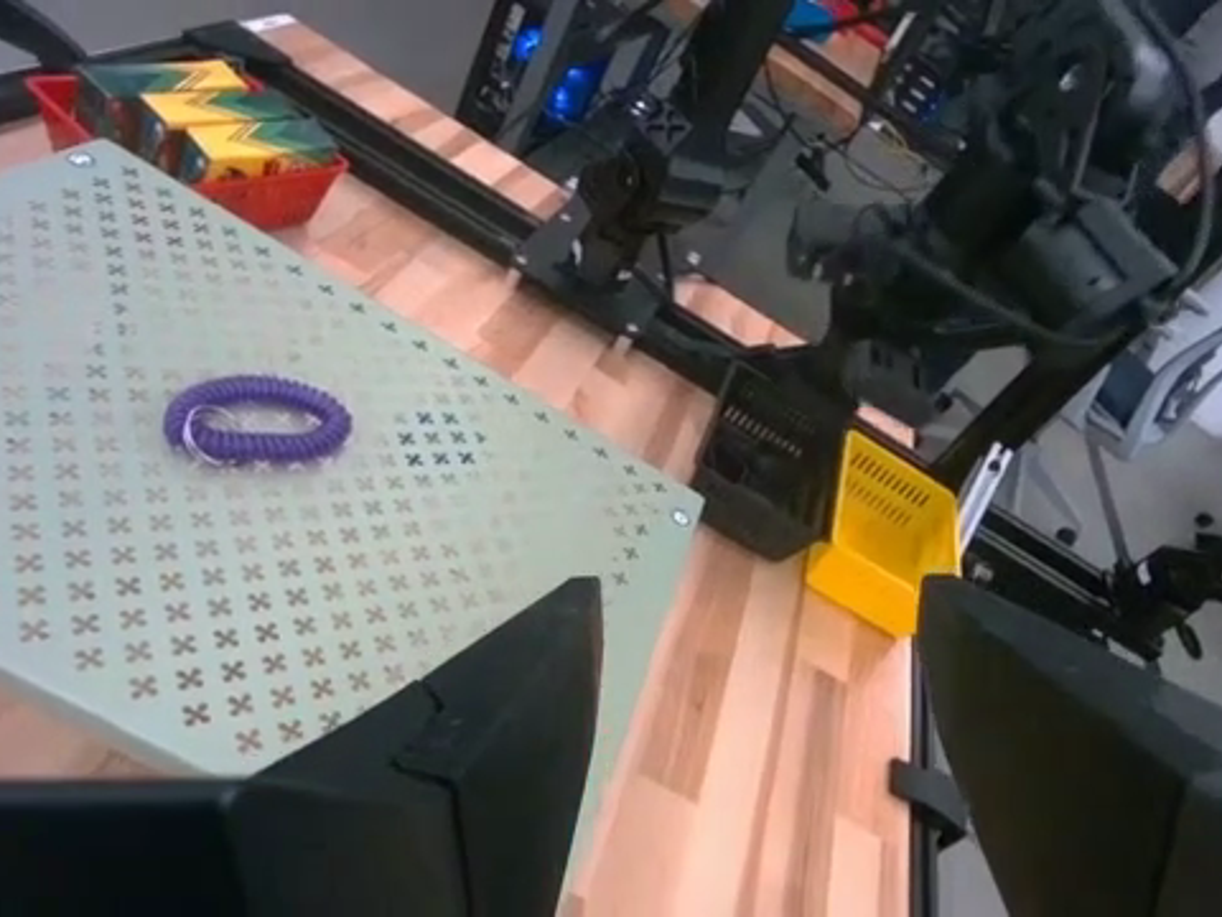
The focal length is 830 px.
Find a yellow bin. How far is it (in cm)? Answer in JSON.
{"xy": [856, 564], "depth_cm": 58.7}
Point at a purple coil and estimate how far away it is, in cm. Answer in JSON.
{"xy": [235, 447], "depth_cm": 28.3}
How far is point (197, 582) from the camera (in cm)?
25.5
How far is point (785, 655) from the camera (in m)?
0.56
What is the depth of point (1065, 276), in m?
0.42
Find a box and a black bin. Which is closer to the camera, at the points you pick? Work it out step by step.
Box: at (258, 149), depth: about 52.3 cm
Black bin: at (767, 459), depth: about 69.8 cm
Compare the depths: 52.3 < 69.8
Closer to the camera: box
